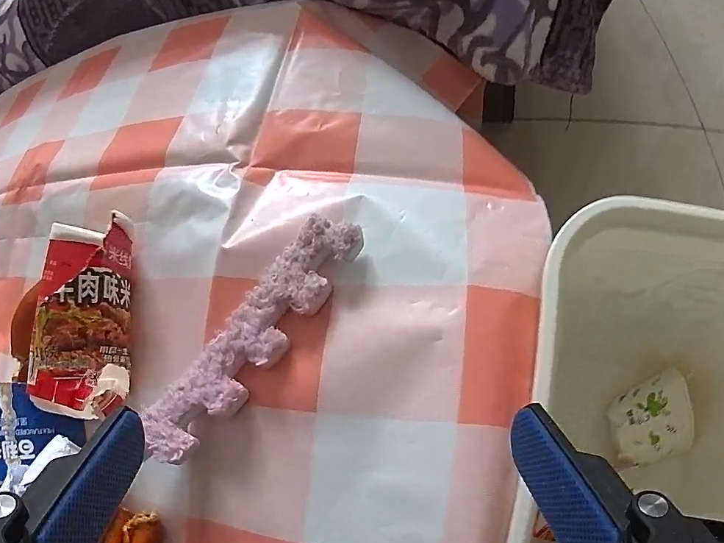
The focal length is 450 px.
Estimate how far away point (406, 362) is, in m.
0.17
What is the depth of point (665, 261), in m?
0.19
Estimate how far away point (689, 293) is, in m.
0.21
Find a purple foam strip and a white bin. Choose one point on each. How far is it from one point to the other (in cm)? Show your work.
Purple foam strip: at (256, 320), depth ≈ 18.9 cm
White bin: at (697, 349), depth ≈ 27.7 cm
Difference across the image ≈ 33.3 cm
Depth difference = 27.7 - 18.9 = 8.8 cm
Straight-line distance = √(difference across the image² + depth difference²) = √(33.3² + 8.8²) = 34.4 cm
